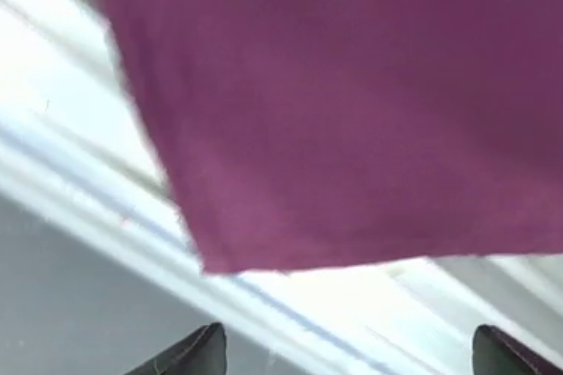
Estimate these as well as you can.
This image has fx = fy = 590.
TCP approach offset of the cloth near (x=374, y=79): 6.4 centimeters.
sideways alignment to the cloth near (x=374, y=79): Right by 0.7 centimeters.
